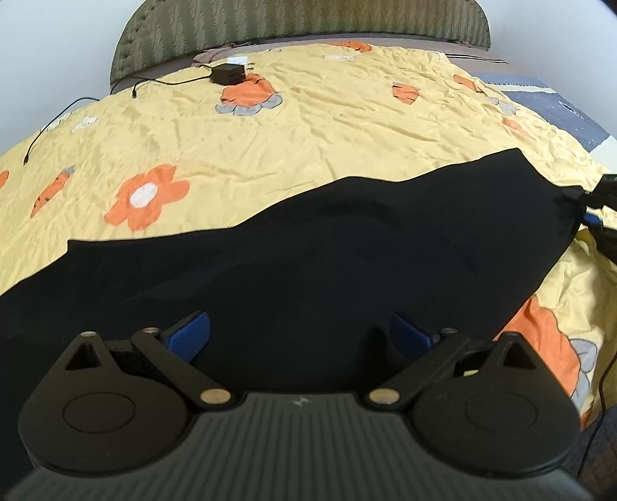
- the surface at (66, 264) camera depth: 190 mm.
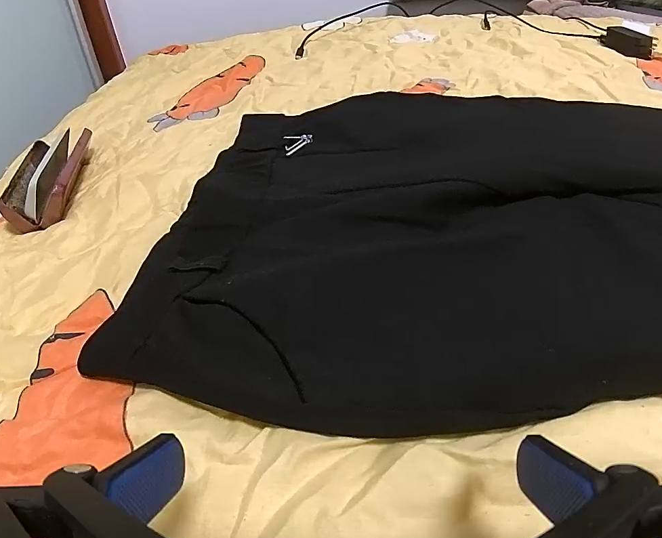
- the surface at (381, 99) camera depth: 458 mm.
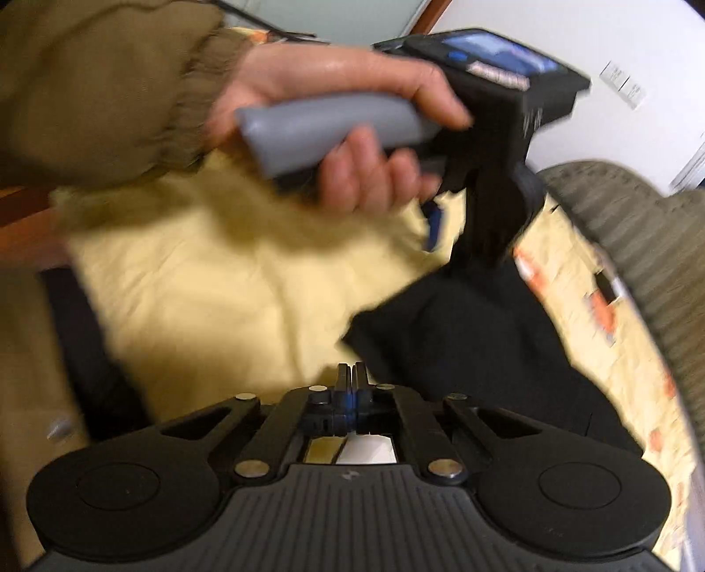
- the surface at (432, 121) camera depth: 143 mm.
